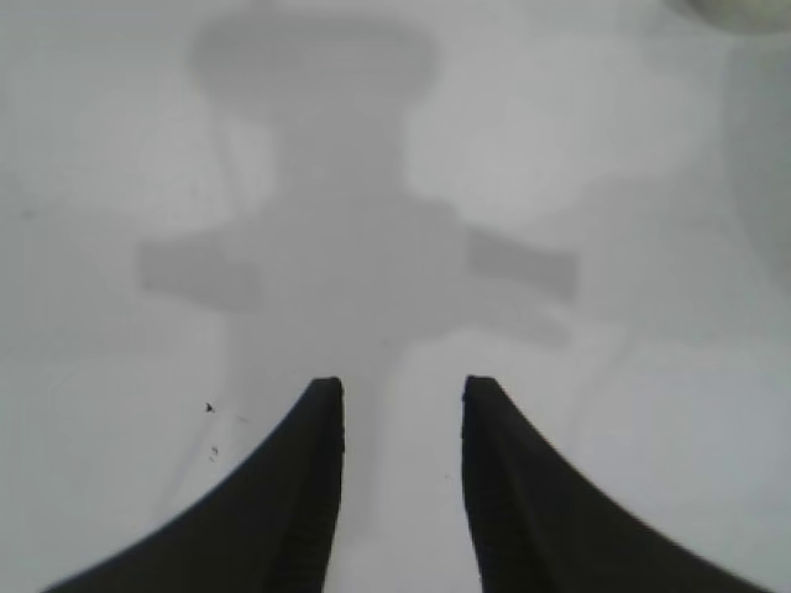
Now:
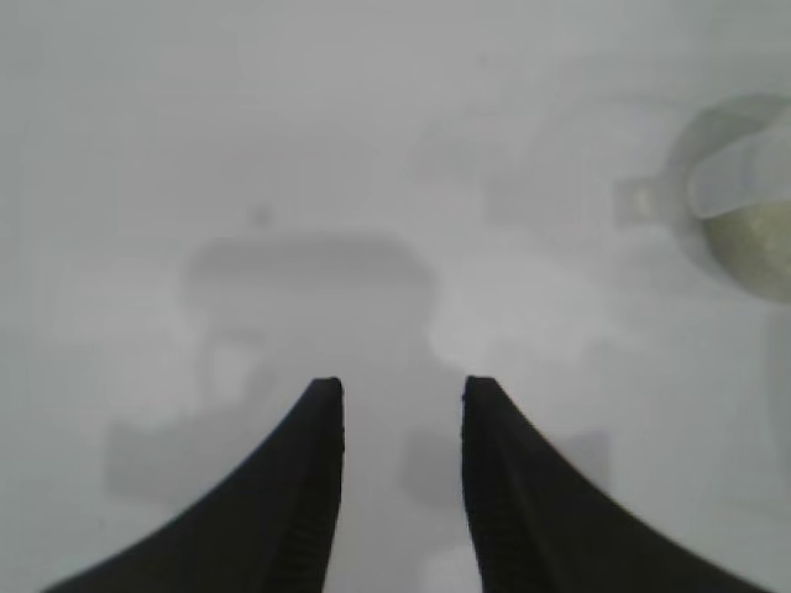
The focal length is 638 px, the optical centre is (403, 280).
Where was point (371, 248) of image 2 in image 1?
[351, 21]
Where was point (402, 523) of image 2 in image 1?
[403, 268]
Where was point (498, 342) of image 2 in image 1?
[479, 104]
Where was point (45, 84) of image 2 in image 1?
out of view
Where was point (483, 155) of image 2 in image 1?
out of view
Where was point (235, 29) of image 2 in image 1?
out of view
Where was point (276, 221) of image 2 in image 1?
[255, 0]
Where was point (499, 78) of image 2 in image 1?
out of view
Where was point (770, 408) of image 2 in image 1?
[727, 142]
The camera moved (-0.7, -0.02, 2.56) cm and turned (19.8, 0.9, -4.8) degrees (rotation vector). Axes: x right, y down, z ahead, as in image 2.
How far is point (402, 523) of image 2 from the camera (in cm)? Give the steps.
Same point in image 1: (403, 268)
Lens distortion: small
With the camera's turn undone = (403, 268) rotated by (-19.8, -0.9, 4.8) degrees = (384, 496)
Disparity in y = 496 - 523 = -27 px
Pixels from centre = 496 - 280 = 216 px
Depth = (focal length · move down - pixels from centre · move ahead) / disparity = (638 · (-0.02) - 216 · 2.56) / (-27) = (-12.76 - 552.96) / (-27) = -565.72 / (-27) = 21.0 cm
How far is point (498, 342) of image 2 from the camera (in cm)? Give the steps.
Same point in image 1: (479, 104)
Lens distortion: small
With the camera's turn undone = (479, 104) rotated by (-19.8, -0.9, 4.8) degrees = (471, 335)
Disparity in x = 471 - 498 = -27 px
Pixels from centre = 471 - 403 = 68 px
Depth = (focal length · move right - pixels from centre · move ahead) / disparity = (638 · (-0.7) - 68 · 2.56) / (-27) = (-446.6 - 174.08) / (-27) = -620.68 / (-27) = 23.0 cm
